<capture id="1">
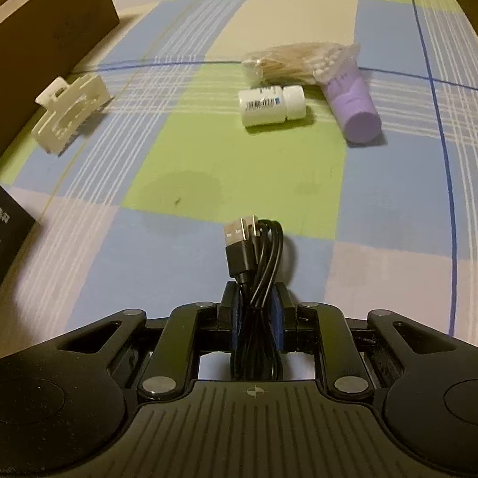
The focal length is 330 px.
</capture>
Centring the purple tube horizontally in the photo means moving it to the left.
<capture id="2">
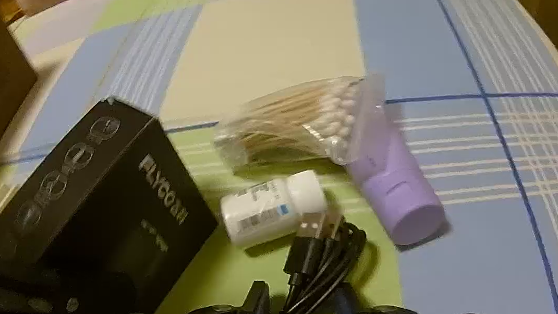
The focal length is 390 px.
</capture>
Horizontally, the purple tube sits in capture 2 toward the right.
